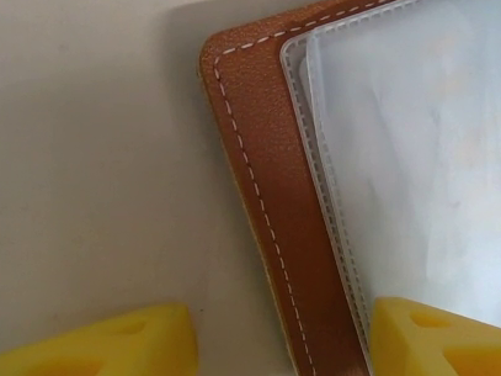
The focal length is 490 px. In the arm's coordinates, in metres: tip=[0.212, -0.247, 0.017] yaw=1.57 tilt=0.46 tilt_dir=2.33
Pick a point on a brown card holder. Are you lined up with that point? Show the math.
Brown card holder: at (240, 67)
Going straight down, the gripper lands at: (275, 321)
Error right in the image ~ -0.006 m
Error up in the image ~ 0.048 m
Image right, in the arm's axes = (cos(yaw), sin(yaw)) = (cos(1.57), sin(1.57)) = (0.001, 1.000)
Image up, in the arm's axes = (-sin(yaw), cos(yaw)) = (-1.000, 0.001)
Move = error right * image right + error up * image up = -0.006 * (0.001, 1.000) + 0.048 * (-1.000, 0.001) = (-0.048, -0.006) m
Target = tip + move = (0.212, -0.247) + (-0.048, -0.006) = (0.164, -0.253) m
Length of the move = sqrt((-0.048)**2 + (-0.006)**2) = 0.048 m
Lined up (within 0.02 m)? 0.048 >= 0.02, so no
